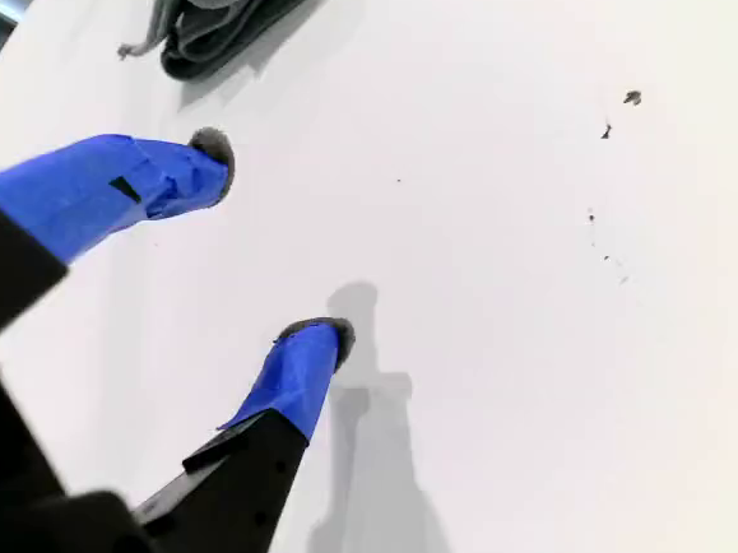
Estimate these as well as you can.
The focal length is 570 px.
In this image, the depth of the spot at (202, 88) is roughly 31.4 centimeters.
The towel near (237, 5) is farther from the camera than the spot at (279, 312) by 6.4 centimeters.
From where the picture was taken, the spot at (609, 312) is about 13.0 centimeters away.
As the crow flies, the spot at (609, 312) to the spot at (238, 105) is 21.1 centimeters.
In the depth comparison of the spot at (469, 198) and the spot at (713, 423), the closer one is the spot at (713, 423).
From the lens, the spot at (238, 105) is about 28.0 centimeters away.
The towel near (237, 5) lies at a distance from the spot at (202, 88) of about 5.6 centimeters.
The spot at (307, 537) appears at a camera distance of 17.0 centimeters.
